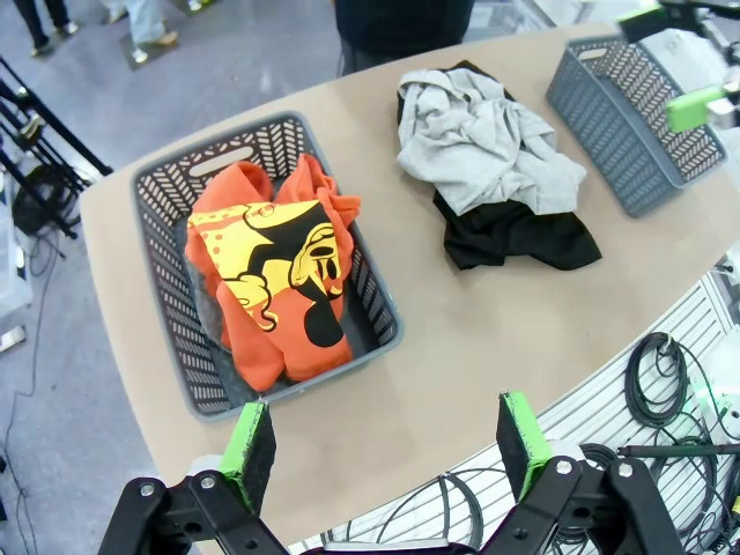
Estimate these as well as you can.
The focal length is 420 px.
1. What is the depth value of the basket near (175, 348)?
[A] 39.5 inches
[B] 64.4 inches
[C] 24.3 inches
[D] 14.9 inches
[D] 14.9 inches
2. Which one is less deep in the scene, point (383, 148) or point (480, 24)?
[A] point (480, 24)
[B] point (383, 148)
[B] point (383, 148)
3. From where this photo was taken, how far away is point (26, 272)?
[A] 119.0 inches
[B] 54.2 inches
[B] 54.2 inches
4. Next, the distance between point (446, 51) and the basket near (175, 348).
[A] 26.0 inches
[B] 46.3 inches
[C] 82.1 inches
[A] 26.0 inches
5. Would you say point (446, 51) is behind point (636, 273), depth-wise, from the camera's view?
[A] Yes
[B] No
[A] Yes
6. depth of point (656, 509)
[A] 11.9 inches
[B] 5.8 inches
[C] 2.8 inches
[C] 2.8 inches
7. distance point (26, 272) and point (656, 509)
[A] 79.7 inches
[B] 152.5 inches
[A] 79.7 inches
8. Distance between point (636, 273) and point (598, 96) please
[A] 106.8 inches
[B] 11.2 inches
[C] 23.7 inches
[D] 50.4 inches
[B] 11.2 inches
